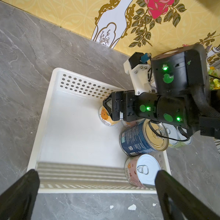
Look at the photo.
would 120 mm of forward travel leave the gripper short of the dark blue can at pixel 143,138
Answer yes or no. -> yes
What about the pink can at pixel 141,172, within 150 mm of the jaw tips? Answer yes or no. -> no
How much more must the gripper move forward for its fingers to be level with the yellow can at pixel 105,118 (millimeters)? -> 269
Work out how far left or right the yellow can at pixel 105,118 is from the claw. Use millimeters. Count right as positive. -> 34
